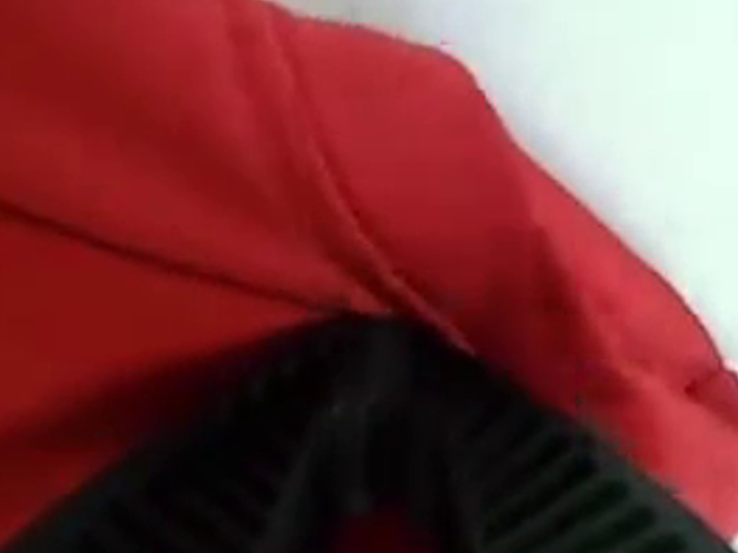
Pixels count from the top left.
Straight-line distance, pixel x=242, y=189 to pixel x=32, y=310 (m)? About 0.023 m.
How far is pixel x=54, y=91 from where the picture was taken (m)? About 0.114 m.
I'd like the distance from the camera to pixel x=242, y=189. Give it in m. About 0.119 m.
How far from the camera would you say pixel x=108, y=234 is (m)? About 0.120 m.
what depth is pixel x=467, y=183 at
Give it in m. About 0.122 m.
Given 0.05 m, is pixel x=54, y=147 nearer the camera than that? No.
